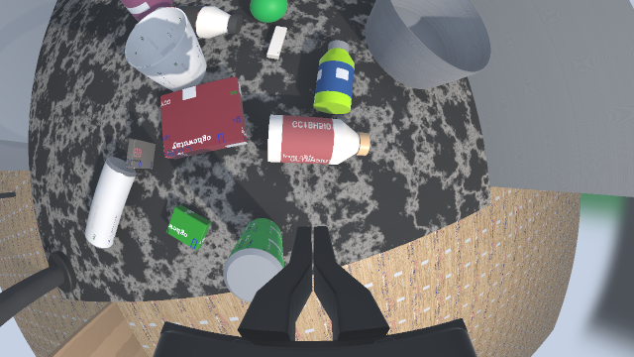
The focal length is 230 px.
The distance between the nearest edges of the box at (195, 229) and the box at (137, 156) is 70 millimeters.
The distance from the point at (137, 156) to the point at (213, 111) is 118 millimeters.
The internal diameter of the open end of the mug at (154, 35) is 80 millimeters.
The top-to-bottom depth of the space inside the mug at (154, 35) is 104 millimeters.
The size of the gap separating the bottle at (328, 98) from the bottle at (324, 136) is 15 millimeters.
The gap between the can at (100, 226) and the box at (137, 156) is 13 millimeters.
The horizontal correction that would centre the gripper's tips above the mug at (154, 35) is 245 millimeters.
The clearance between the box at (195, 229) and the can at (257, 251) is 48 millimeters.
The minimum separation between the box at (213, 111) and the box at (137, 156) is 32 millimeters.
